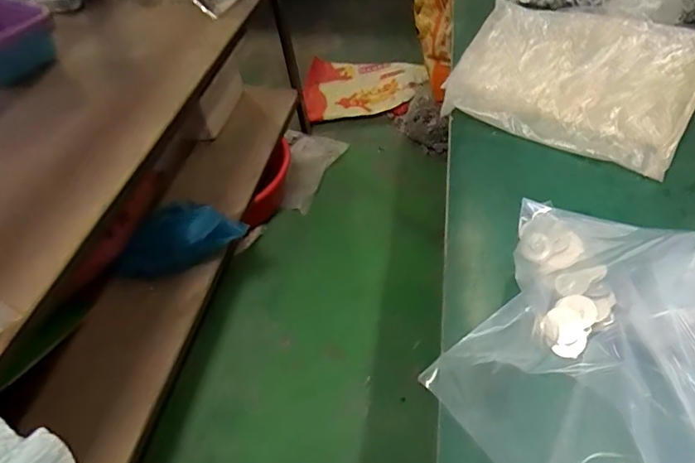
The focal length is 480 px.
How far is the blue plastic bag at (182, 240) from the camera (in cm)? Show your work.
Edge pixels: (117, 274), (230, 218)
Real size ~ 28.3 cm
Size in pixels = sqrt((230 - 117)**2 + (274 - 218)**2) = 126 px
Depth = focal length * real size / size in pixels = 480 * 28.3 / 126 = 107.8 cm
